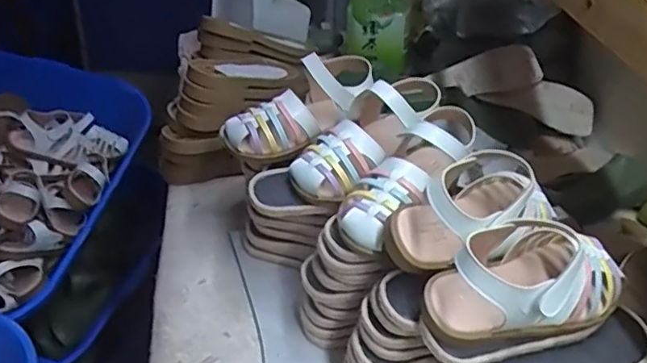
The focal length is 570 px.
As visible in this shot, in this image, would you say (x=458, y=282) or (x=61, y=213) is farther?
(x=61, y=213)

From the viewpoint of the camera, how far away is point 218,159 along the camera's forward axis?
26.46 inches

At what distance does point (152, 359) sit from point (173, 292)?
0.074 metres

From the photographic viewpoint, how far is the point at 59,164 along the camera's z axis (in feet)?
3.327

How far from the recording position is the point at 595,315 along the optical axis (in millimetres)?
400

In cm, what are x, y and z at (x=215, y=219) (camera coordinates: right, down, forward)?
(-12.1, 4.2, 64.4)

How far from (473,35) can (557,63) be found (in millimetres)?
131

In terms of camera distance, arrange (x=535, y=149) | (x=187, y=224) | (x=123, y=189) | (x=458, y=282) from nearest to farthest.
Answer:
(x=458, y=282), (x=187, y=224), (x=535, y=149), (x=123, y=189)

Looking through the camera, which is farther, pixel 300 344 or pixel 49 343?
pixel 49 343

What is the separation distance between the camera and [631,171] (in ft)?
2.217

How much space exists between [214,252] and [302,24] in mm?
397

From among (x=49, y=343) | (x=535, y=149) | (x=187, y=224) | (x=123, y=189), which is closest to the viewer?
(x=187, y=224)

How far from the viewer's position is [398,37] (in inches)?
32.62

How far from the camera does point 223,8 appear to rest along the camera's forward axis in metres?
0.827

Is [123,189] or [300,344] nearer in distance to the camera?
[300,344]

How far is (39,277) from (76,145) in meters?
0.237

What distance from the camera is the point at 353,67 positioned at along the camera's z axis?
0.579m

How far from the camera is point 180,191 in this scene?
673 millimetres

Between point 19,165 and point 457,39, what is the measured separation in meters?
0.760

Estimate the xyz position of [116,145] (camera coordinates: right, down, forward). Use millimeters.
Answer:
(-393, -68, 1091)

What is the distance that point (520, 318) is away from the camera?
14.32 inches

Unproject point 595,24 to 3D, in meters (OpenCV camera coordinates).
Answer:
(0.200, -0.115, 0.421)

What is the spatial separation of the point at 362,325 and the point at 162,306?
8.44 inches
